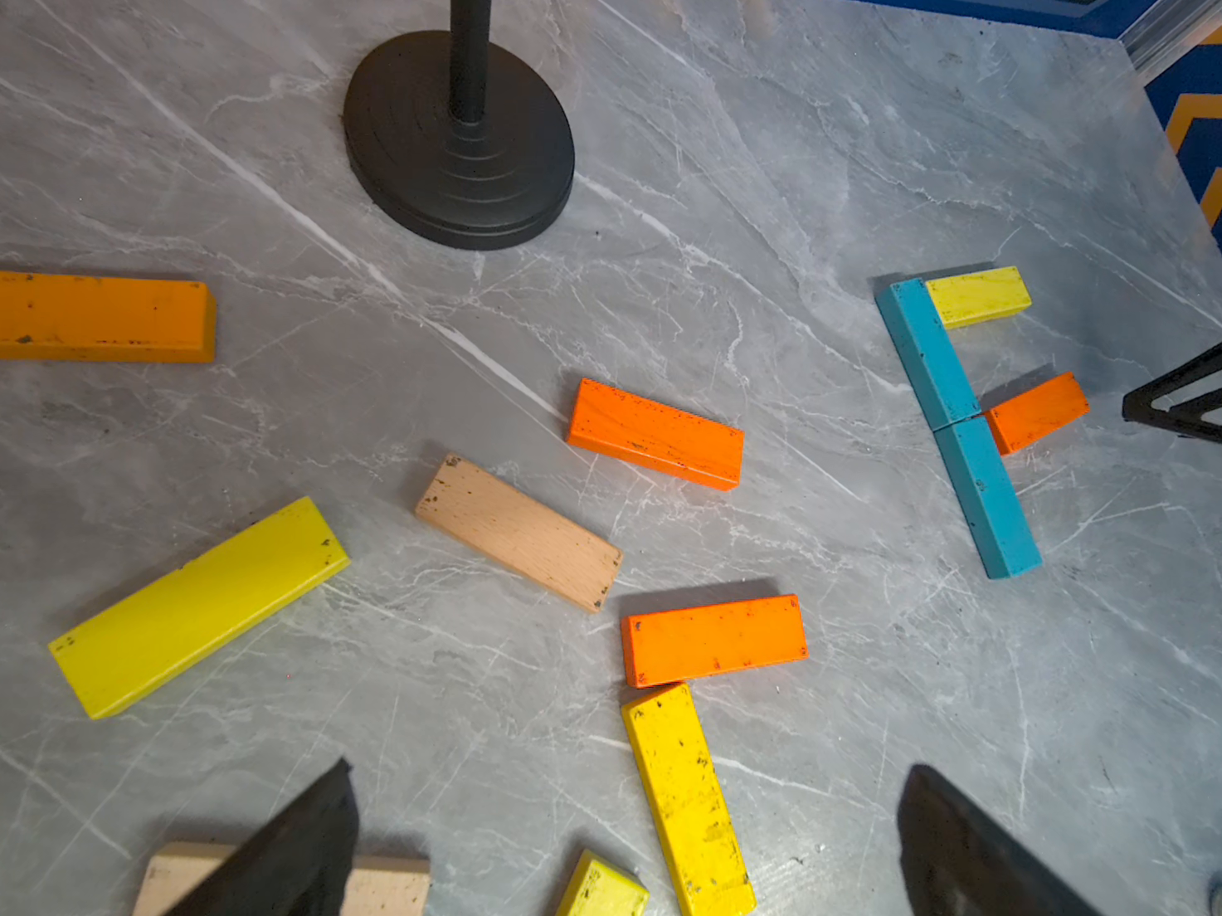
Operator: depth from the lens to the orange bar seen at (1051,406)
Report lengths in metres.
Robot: 0.369
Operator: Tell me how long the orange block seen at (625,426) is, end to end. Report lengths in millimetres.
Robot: 87
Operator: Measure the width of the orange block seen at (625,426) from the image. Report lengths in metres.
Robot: 0.031
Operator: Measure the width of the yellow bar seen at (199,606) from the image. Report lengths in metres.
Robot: 0.030
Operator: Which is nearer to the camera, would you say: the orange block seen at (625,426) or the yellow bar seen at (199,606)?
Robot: yellow bar
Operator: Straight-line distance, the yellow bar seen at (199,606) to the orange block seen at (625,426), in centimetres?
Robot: 18.1
